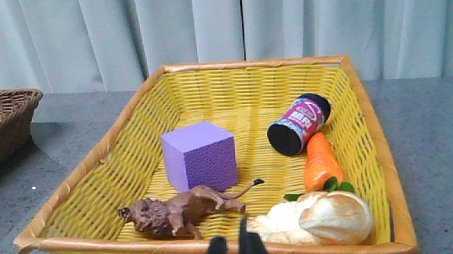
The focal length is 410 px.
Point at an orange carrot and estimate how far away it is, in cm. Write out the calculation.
Position in the image: (323, 166)
Edges: (306, 161), (336, 161)
Apparent size = 336 - 306 = 30 px
True size ≈ 3.2 cm
Depth = focal length · true size / apparent size = 410 · 3.2 / 30 = 43.7 cm
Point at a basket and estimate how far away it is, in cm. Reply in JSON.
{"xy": [241, 97], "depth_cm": 62.1}
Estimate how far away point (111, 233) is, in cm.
39.1
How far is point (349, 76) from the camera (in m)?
0.523
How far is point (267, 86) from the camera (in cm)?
61.2
